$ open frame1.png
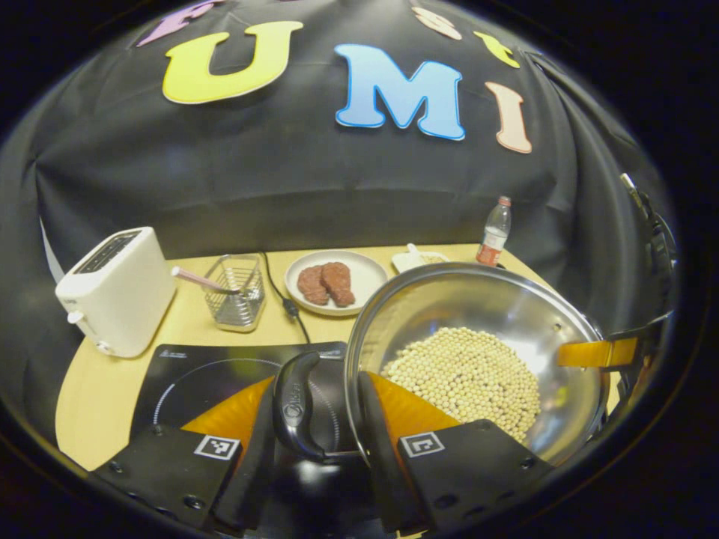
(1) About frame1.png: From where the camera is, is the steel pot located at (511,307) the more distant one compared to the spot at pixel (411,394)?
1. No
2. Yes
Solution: 2
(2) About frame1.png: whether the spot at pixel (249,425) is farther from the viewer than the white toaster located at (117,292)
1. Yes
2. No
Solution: 2
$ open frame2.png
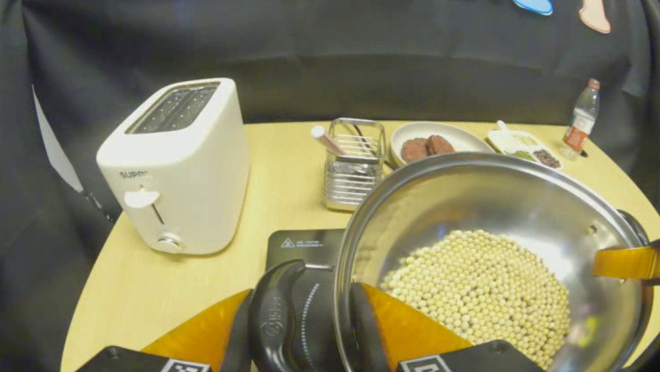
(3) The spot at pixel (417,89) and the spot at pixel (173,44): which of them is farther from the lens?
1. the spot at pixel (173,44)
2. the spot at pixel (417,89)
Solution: 2
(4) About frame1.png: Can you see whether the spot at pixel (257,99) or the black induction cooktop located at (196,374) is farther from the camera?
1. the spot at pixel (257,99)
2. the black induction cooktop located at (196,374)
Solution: 1
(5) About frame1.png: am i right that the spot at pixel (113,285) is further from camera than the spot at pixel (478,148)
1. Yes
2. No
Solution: 2
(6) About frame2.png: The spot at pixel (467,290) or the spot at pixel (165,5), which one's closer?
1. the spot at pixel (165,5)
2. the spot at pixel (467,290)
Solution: 2
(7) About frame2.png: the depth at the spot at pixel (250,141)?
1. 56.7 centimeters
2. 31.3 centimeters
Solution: 1
